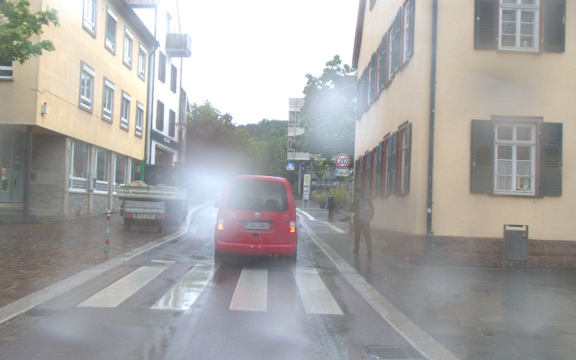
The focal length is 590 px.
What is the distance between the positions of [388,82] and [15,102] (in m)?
13.1

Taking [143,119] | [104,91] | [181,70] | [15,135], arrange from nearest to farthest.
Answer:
[15,135], [104,91], [143,119], [181,70]

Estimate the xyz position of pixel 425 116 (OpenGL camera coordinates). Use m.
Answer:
(3.02, 1.33, -13.07)

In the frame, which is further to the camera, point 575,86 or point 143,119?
point 143,119

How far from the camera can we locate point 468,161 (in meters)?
13.1

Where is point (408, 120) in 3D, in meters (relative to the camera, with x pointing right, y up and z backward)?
(2.93, 1.37, -14.46)

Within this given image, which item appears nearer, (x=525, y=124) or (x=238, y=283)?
(x=238, y=283)

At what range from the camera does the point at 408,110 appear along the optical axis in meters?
14.5

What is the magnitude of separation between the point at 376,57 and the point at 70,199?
13.9 meters

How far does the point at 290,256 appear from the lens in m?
11.7

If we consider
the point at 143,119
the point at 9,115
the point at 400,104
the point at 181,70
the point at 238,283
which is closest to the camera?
the point at 238,283

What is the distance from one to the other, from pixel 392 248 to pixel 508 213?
132 inches

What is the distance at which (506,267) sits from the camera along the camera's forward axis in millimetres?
12259

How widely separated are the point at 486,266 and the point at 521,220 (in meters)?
1.25

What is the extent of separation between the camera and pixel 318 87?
30969 millimetres

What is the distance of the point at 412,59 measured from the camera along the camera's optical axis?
555 inches

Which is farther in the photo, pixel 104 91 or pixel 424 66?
pixel 104 91

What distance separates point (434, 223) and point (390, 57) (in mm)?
6321

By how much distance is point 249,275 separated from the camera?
11.3m

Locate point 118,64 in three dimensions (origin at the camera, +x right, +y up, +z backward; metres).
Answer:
(-8.77, 5.66, -30.70)

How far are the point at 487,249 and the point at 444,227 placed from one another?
1.00m

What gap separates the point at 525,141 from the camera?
43.2 ft

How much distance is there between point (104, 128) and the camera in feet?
94.3
